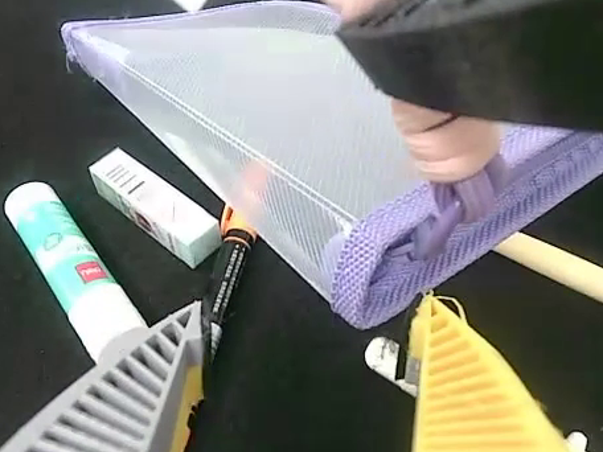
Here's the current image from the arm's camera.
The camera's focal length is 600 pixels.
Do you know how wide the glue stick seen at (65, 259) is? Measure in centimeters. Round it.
~2 cm
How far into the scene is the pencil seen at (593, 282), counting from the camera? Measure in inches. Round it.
~9 in
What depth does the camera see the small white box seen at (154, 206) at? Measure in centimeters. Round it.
~23 cm
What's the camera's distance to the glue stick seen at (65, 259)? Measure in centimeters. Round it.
~21 cm
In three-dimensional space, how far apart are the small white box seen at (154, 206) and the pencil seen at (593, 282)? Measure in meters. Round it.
~0.16 m
